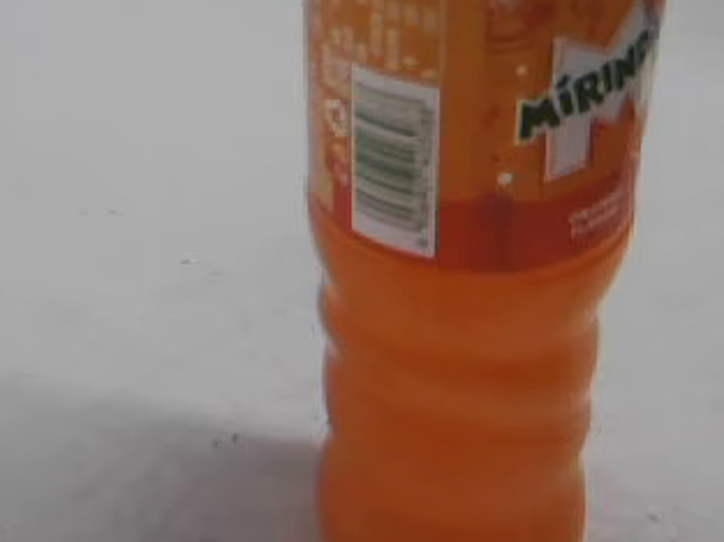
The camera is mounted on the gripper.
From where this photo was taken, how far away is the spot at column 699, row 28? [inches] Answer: 19.5 inches
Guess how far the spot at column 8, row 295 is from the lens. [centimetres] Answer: 35.5 centimetres
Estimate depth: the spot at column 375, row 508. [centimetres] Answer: 23.7 centimetres
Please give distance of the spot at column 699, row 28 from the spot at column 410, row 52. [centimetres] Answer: 36.5 centimetres
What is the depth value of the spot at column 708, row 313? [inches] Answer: 13.8 inches
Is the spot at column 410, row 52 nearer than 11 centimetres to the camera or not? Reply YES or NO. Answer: NO
